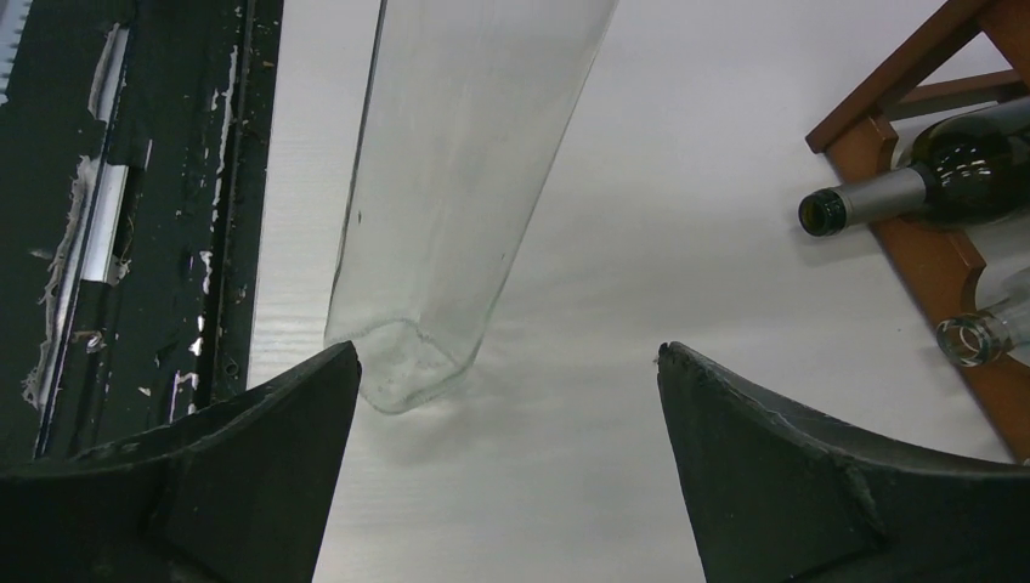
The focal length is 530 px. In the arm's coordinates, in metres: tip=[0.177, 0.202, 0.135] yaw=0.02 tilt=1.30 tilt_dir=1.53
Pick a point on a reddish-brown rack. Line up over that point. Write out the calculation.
Reddish-brown rack: pixel (934, 258)
Spot straight below the gripper: (462, 425)
Gap right in the image ≈ 0.288 m
Gap up in the image ≈ 0.104 m
Image right, in the arm's axes = (cos(yaw), sin(yaw)) = (cos(0.02), sin(0.02)) = (1.000, 0.020)
Image up, in the arm's axes = (-sin(yaw), cos(yaw)) = (-0.020, 1.000)
Move = gap right * image right + gap up * image up = 0.288 * (1.000, 0.020) + 0.104 * (-0.020, 1.000) = (0.286, 0.110) m
Target = tip + move = (0.177, 0.202) + (0.286, 0.110) = (0.463, 0.312) m
Distance to move = sqrt(0.286^2 + 0.110^2) = 0.306 m
Lined up to begin with (within 0.02 m)? 0.306 >= 0.02, so no
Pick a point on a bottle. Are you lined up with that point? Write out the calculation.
Bottle: pixel (960, 187)
Spot straight below the gripper: (462, 425)
Gap right in the image ≈ 0.293 m
Gap up in the image ≈ 0.140 m
Image right, in the arm's axes = (cos(yaw), sin(yaw)) = (cos(0.02), sin(0.02)) = (1.000, 0.020)
Image up, in the arm's axes = (-sin(yaw), cos(yaw)) = (-0.020, 1.000)
Move = gap right * image right + gap up * image up = 0.293 * (1.000, 0.020) + 0.140 * (-0.020, 1.000) = (0.290, 0.146) m
Target = tip + move = (0.177, 0.202) + (0.290, 0.146) = (0.467, 0.348) m
Distance to move = sqrt(0.290^2 + 0.146^2) = 0.325 m
Lined up (within 0.02 m)? 0.325 >= 0.02, so no
